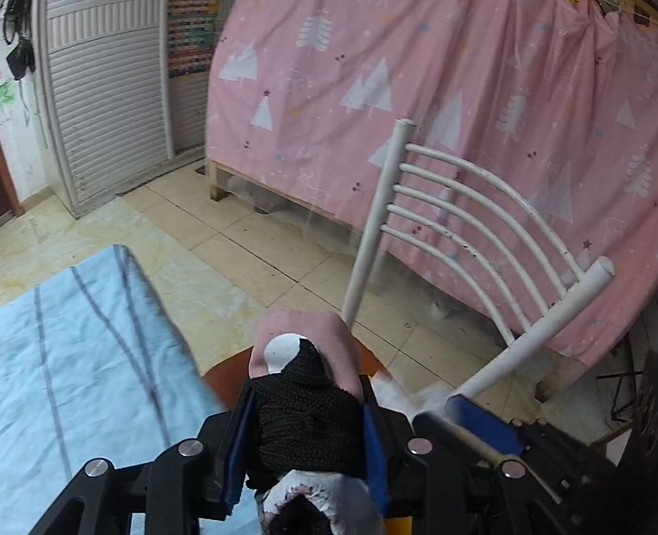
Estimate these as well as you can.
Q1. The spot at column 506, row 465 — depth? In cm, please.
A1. Approx. 6.2 centimeters

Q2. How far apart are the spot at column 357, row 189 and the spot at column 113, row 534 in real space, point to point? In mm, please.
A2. Approx. 1192 millimeters

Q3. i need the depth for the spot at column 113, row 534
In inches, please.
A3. Approx. 1.6 inches

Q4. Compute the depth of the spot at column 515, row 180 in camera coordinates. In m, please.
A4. Approx. 0.928 meters

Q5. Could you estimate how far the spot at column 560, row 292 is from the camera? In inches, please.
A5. Approx. 12.4 inches

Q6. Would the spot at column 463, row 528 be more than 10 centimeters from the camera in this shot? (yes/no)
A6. No

